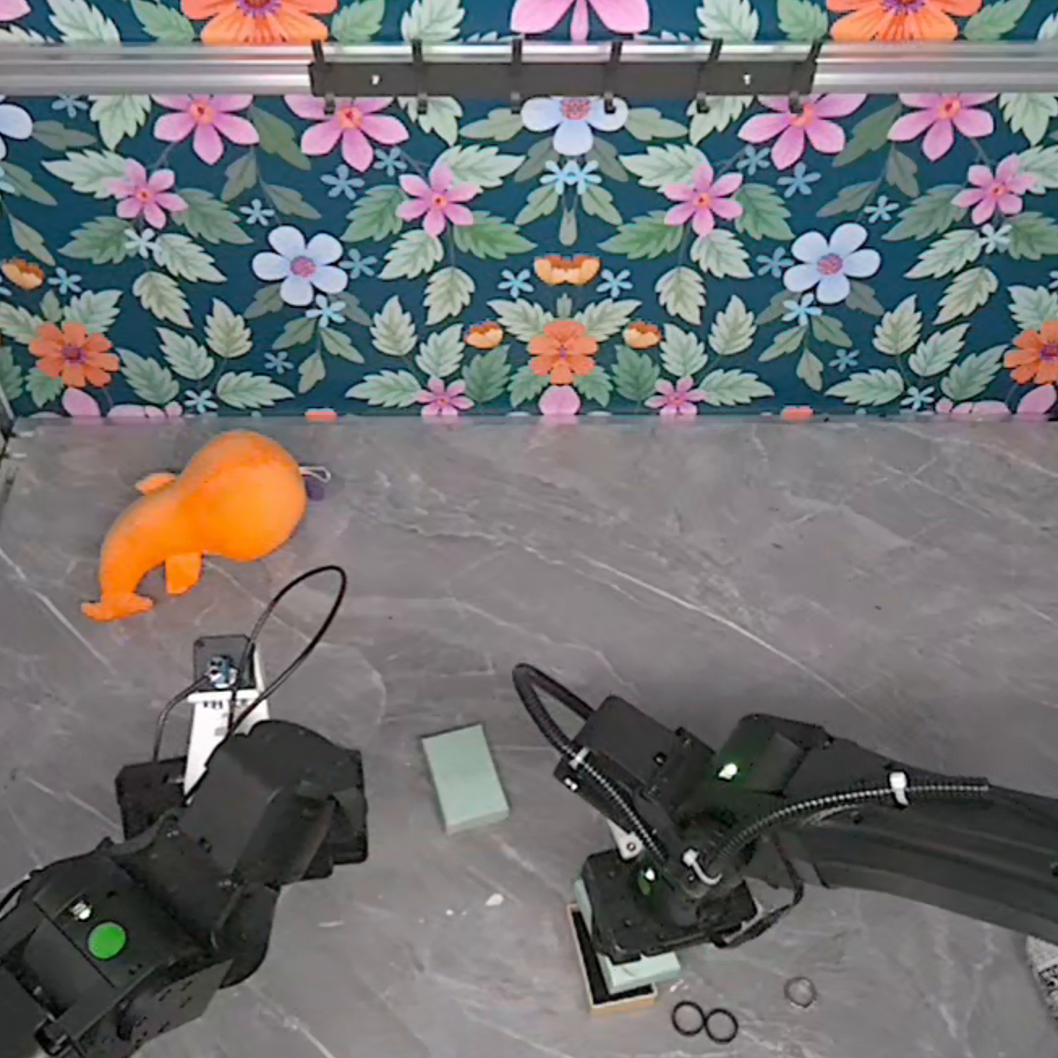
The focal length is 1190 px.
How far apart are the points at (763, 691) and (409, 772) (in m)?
0.316
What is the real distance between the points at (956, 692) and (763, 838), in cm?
50.5
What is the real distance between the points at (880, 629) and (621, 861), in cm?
42.2
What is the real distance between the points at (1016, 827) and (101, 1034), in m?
0.401
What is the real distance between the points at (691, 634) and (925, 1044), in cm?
37.7
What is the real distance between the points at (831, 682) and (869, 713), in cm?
4.0
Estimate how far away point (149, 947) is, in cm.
50.8
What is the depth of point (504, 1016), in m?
0.857
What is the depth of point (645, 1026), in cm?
85.2
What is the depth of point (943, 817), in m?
0.542
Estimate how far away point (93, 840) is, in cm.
95.1
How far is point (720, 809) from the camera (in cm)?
61.7
